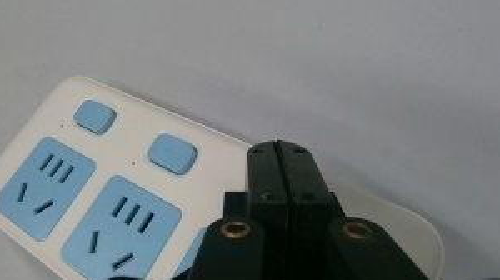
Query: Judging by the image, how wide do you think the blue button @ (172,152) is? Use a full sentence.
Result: The blue button @ (172,152) is roughly 0.012 m across.
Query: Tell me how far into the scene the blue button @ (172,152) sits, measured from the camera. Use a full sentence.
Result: The camera sees the blue button @ (172,152) at a depth of 0.132 m.
